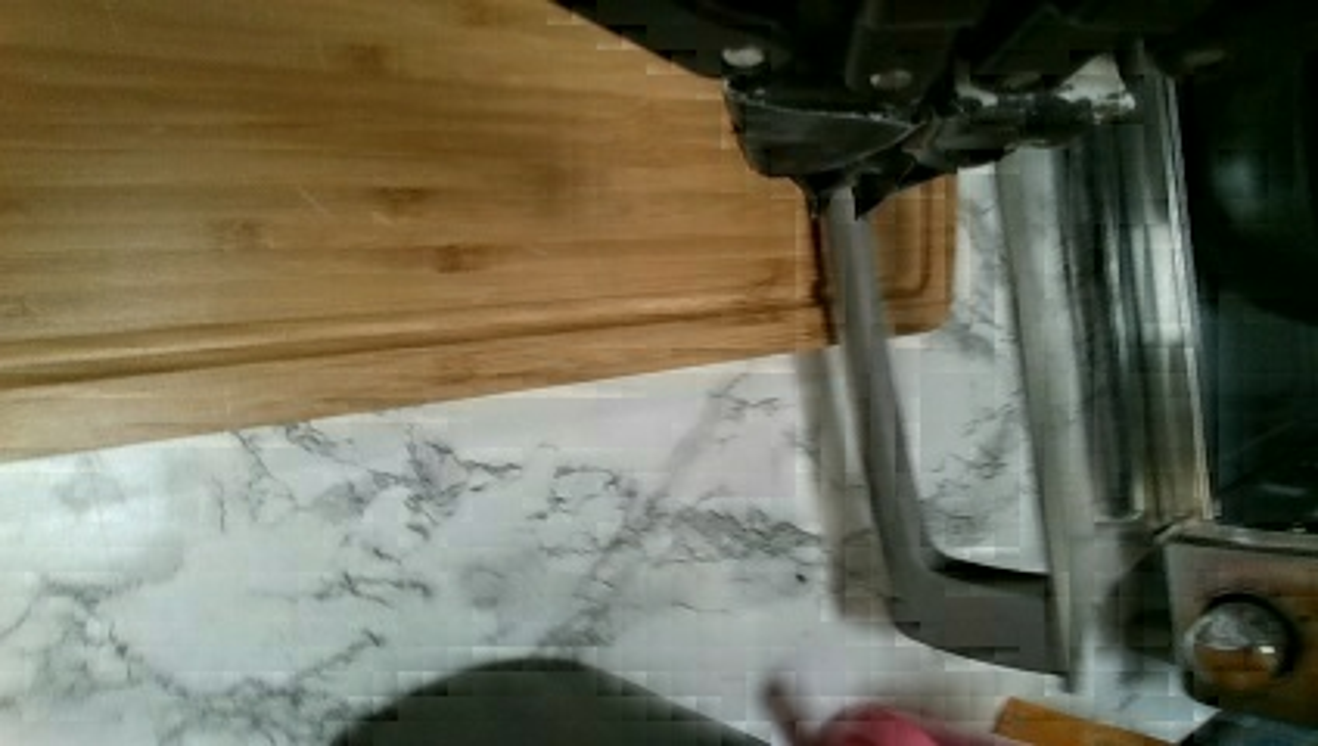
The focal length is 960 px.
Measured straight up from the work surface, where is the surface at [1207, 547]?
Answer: about 52 mm
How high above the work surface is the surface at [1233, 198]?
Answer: about 69 mm
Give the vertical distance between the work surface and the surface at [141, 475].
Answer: about 0 mm
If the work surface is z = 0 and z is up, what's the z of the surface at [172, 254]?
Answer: about 16 mm
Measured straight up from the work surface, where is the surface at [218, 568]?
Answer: about 0 mm
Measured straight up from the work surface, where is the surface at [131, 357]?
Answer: about 16 mm
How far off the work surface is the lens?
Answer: about 254 mm
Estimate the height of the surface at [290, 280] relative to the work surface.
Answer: about 16 mm
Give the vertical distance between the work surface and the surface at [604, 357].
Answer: about 17 mm
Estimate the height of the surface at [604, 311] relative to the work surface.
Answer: about 17 mm
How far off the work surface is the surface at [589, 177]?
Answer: about 17 mm
